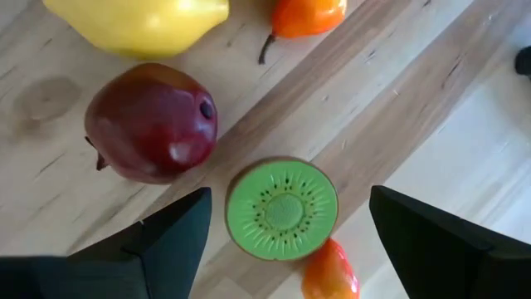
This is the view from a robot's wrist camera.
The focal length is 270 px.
Input: Supposing the image were spun a quarter turn four times, would the red apple near [152, 115] lie to the left or right of the halved kiwi near [283, 195]?
Output: left
Input: Counting the halved kiwi near [283, 195] and the red apple near [152, 115], how many lie further left in the image than the red apple near [152, 115]: one or none?
Output: none
Input: If you read the image row by row starting at the bottom edge, which of the halved kiwi near [283, 195] or the red apple near [152, 115] comes up first?
Output: the halved kiwi
